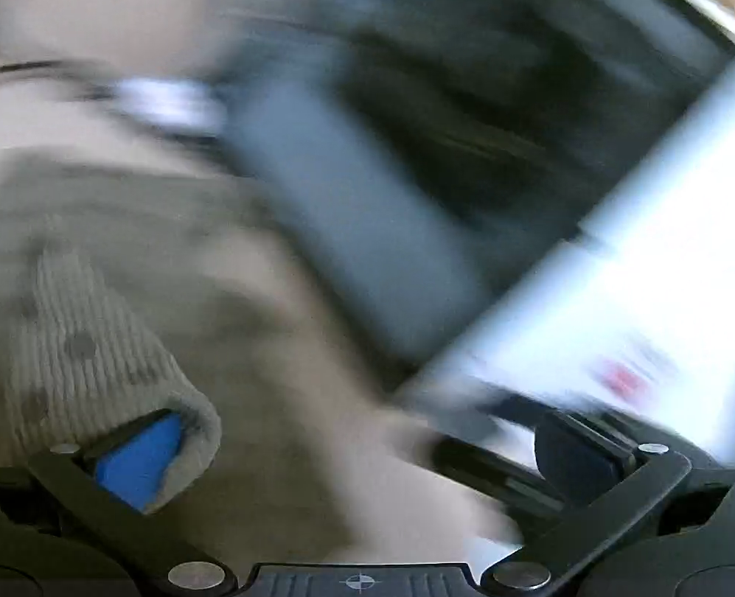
Does the camera see the spot at (584,468) at a greater distance than the spot at (40,4)? no
Let me check the distance from the spot at (48,197) to the spot at (40,4). I need it in m. No need to be exact. 0.21 m
Depth check: which is nearer the camera, the spot at (307,254) or the spot at (362,576)? the spot at (362,576)
How far into the scene is the spot at (646,6), counting from the camera (m)? No need to be exact. 0.33 m
How far back from the lens is the spot at (554,138) (m)? No need to be exact. 0.38 m
How far is the spot at (48,197) from me, looking through this camera (m)? No need to be exact. 0.32 m
How far do you reckon the spot at (362,576) is from the spot at (554,138) (m)? No need to be exact. 0.38 m
Could you work out the distance between the spot at (307,254) and the spot at (584,468) (m)? No need to be exact. 0.39 m
